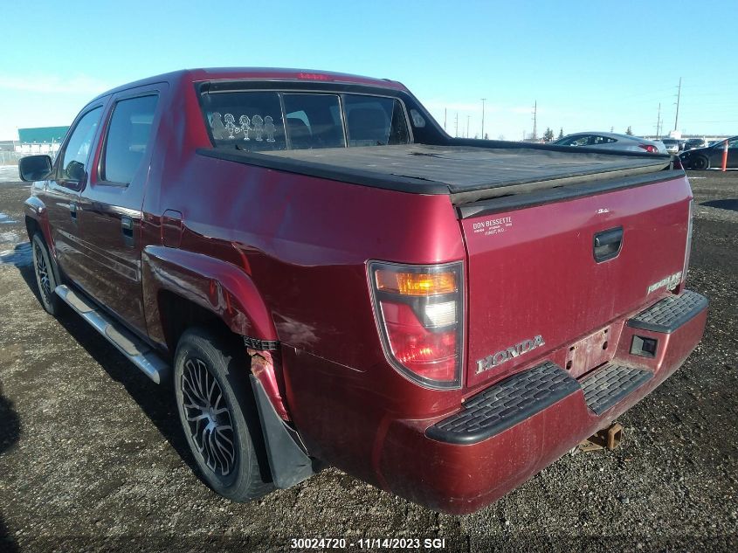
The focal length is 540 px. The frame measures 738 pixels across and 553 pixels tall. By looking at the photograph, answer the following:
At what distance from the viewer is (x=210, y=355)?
7.99 ft

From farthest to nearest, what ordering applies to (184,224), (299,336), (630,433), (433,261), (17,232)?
(17,232), (630,433), (184,224), (299,336), (433,261)

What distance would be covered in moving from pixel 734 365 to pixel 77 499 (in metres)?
4.22

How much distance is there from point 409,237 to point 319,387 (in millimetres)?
673

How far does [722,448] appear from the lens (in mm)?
2904

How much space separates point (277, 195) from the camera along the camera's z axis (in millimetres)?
2066

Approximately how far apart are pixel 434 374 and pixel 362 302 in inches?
13.0

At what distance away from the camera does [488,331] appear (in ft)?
6.14

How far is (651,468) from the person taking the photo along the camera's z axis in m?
2.77

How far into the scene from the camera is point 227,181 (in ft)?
7.68

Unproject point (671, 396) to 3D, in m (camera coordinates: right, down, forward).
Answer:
(1.94, 0.77, 3.49)

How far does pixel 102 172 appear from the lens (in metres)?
3.66

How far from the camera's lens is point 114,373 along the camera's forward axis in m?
4.14

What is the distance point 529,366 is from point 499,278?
0.45 m

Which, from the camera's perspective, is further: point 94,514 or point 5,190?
point 5,190

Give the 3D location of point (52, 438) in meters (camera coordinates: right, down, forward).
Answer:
(-1.89, 0.97, 3.25)

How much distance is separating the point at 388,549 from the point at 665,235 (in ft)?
6.38

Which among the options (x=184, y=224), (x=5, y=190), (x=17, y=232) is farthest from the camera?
(x=5, y=190)

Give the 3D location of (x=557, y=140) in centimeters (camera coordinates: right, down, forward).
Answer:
(851, -614, 2448)

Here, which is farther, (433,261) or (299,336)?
(299,336)

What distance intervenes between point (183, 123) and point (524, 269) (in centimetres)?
192

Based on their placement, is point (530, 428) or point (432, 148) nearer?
point (530, 428)

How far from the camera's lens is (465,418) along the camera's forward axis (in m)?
1.80
